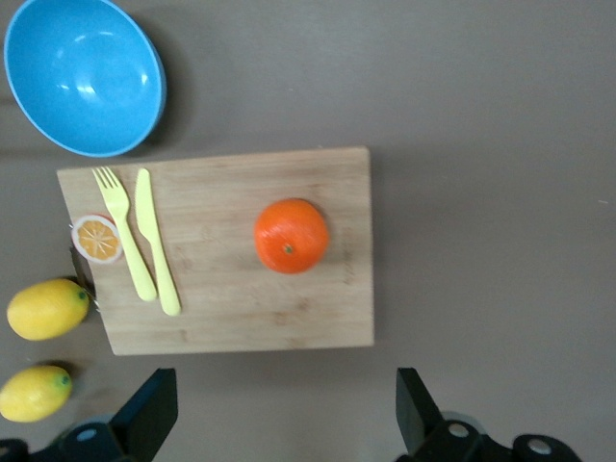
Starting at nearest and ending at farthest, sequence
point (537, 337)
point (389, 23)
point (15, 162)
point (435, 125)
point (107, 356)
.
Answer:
1. point (389, 23)
2. point (435, 125)
3. point (15, 162)
4. point (537, 337)
5. point (107, 356)

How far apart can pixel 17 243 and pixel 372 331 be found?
433 millimetres

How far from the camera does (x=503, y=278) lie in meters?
0.433

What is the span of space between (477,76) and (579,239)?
218 millimetres

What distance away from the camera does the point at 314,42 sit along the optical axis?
1.167 feet

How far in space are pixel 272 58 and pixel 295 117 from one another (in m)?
0.060

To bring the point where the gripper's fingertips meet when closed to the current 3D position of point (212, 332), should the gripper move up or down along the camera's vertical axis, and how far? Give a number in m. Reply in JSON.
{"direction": "down", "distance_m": 0.057}

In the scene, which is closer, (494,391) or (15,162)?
(15,162)

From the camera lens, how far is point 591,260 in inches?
16.63

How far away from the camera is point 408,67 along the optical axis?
1.182ft

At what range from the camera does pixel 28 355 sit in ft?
1.619

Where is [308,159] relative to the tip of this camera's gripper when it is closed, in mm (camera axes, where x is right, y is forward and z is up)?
(8, 217, 140)

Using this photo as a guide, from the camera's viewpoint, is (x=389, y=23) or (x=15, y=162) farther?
(x=15, y=162)

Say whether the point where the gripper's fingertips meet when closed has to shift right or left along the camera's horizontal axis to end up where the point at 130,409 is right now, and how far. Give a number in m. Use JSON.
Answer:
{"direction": "left", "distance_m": 0.047}

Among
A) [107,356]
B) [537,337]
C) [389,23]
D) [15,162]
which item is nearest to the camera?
[389,23]

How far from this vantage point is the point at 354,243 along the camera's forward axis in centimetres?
41.1

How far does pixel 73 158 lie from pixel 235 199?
0.598ft

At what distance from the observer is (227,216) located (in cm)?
40.3

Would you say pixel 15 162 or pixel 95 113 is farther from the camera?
pixel 15 162

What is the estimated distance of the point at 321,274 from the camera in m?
0.425

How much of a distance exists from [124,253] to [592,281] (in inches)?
21.25

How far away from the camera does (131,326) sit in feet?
1.495

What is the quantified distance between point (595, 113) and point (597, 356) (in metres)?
0.301

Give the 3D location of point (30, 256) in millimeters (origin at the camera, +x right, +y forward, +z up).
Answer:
(-336, 442, -25)

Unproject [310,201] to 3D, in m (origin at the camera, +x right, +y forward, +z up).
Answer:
(-0.001, 0.396, 0.036)

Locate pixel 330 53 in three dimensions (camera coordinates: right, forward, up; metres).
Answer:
(0.019, 0.358, 0.175)

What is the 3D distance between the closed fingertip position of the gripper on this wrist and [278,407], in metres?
0.387
